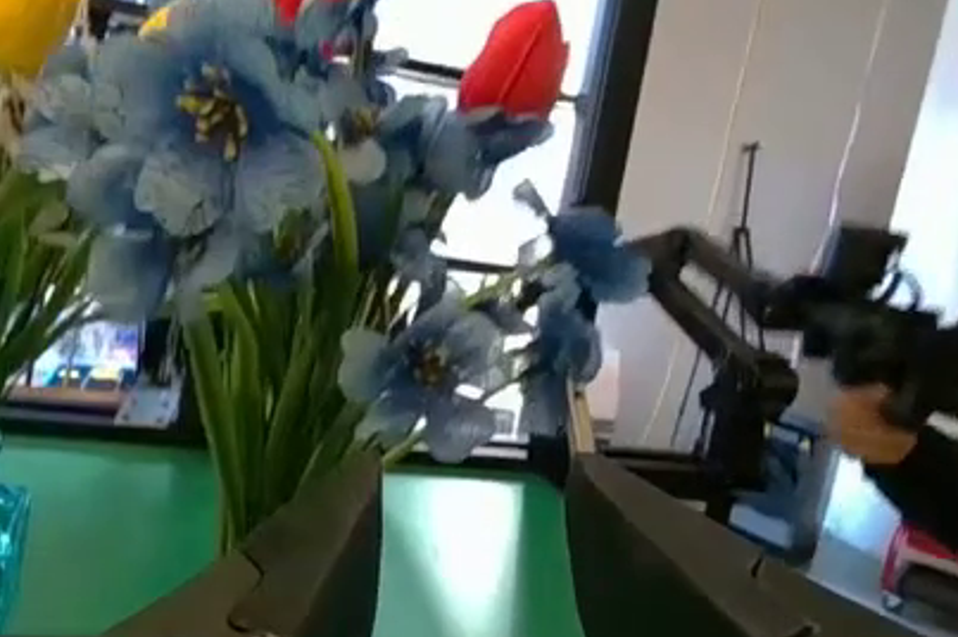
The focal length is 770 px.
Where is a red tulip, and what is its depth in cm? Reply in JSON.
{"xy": [512, 79], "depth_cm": 23.0}
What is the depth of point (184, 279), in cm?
12.3
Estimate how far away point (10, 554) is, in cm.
34.6
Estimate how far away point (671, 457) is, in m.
0.92
